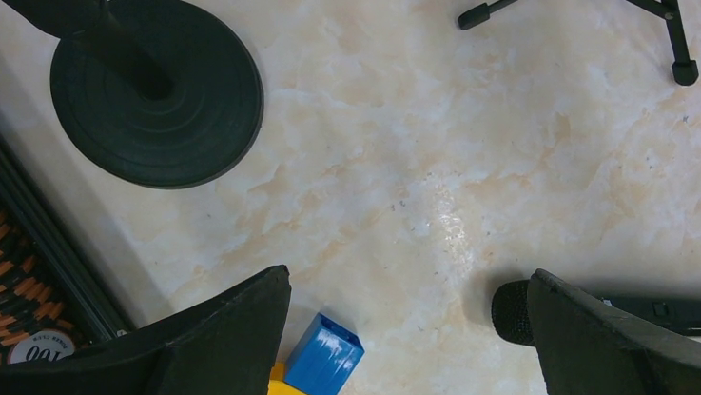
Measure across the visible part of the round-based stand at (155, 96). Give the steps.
Real size ≈ 10.6 cm
Opposite edges: (85, 154), (232, 33)
Apparent size = √((232 - 85)² + (154 - 33)²) = 190 px
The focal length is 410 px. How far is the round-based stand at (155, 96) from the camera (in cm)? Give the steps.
Depth = focal length × real size / apparent size = 410 × 10.6 / 190 = 22.9 cm
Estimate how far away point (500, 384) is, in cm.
30.3
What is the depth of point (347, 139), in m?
0.272
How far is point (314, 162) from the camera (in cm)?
26.7
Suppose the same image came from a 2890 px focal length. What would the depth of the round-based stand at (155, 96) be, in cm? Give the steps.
Depth = focal length × real size / apparent size = 2890 × 10.6 / 190 = 161.2 cm
